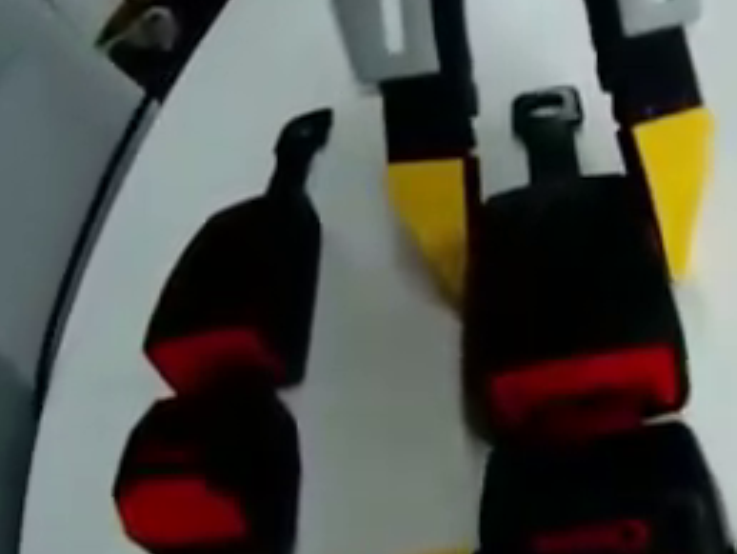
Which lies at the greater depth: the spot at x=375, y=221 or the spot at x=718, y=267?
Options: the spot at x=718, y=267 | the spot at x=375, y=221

the spot at x=375, y=221

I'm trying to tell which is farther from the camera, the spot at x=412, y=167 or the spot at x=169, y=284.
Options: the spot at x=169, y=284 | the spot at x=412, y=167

the spot at x=169, y=284

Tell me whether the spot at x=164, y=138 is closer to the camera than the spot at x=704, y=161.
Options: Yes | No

No

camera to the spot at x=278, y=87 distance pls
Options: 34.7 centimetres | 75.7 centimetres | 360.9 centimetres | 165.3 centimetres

34.7 centimetres

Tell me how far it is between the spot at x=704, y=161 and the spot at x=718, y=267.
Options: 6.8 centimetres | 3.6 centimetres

3.6 centimetres

